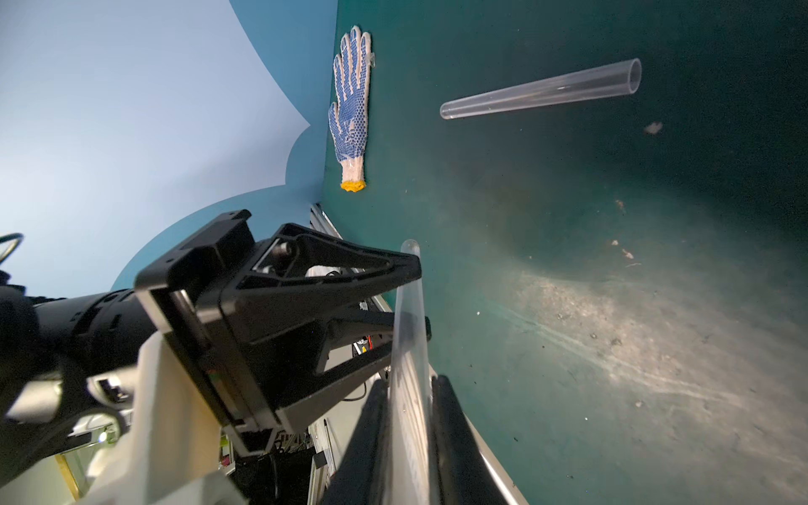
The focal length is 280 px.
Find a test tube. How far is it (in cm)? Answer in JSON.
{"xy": [612, 79], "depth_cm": 15.5}
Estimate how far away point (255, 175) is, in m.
0.522
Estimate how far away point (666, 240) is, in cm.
14.2
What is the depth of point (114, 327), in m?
0.126
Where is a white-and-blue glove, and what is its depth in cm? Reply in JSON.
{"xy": [352, 62], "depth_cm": 40.2}
